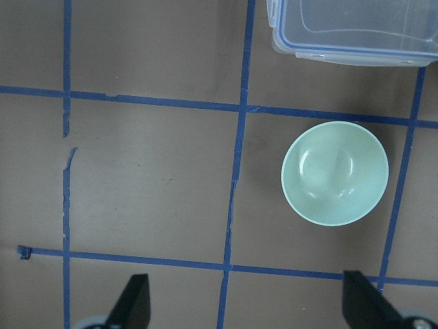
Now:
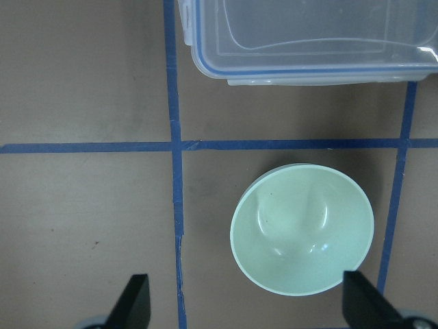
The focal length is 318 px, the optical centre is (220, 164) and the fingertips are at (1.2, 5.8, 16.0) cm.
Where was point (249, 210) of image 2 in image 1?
[293, 161]
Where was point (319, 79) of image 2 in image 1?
[358, 57]
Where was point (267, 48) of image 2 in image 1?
[325, 32]
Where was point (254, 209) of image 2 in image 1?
[296, 161]
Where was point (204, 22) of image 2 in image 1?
[286, 12]
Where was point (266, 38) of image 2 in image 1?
[325, 26]
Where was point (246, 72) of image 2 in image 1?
[310, 48]
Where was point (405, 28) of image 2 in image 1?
[417, 27]
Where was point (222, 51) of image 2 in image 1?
[295, 32]
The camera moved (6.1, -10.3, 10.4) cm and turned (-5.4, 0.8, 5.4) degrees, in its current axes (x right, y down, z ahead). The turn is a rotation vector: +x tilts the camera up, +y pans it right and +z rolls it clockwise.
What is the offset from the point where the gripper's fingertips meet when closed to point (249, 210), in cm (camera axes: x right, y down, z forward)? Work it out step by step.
Same point in image 1: (293, 161)
Lens distortion: small
Without the rotation = (293, 161) rotated by (5.4, -0.8, -5.4) degrees = (287, 124)
Shift in y = 124 − 210 = -86 px
Pixels from centre = 124 − 164 = -40 px
Depth = (focal length × move down − pixels from centre × move ahead) ÷ shift = (318 × (-10.3) − (-40) × 10.4) ÷ (-86) = (-3275.4 − (-416)) ÷ (-86) = -2859.4 ÷ (-86) = 33.2 cm
Right of the camera = (x − centre x) × depth ÷ focal length = (249 − 220) × 33.2 ÷ 318 = 3.0 cm
Down from the camera = (y − centre y) × depth ÷ focal length = (210 − 164) × 33.2 ÷ 318 = 4.8 cm
Offset = (right, down, depth) − fingertips = (3.0, 4.8, 33.2) − (1.2, 5.8, 16.0) = (1.8, -1.0, 17.2) cm
Is that point where the fingertips would close? no
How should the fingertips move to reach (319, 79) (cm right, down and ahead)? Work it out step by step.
Same point in image 1: (358, 57)
Lens distortion: small
Without the rotation = (358, 57) rotated by (5.4, -0.8, -5.4) degrees = (346, 10)
Shift in y = 10 − 79 = -69 px
Pixels from centre = 10 − 164 = -154 px
Depth = (focal length × move down − pixels from centre × move ahead) ÷ shift = (318 × (-10.3) − (-154) × 10.4) ÷ (-69) = (-3275.4 − (-1601.6)) ÷ (-69) = -1673.8 ÷ (-69) = 24.3 cm
Right of the camera = (x − centre x) × depth ÷ focal length = (319 − 220) × 24.3 ÷ 318 = 7.6 cm
Down from the camera = (y − centre y) × depth ÷ focal length = (79 − 164) × 24.3 ÷ 318 = -6.5 cm
Offset = (right, down, depth) − fingertips = (7.6, -6.5, 24.3) − (1.2, 5.8, 16.0) = (6.4, -12.3, 8.3) cm
Is that point where the fingertips would close? no
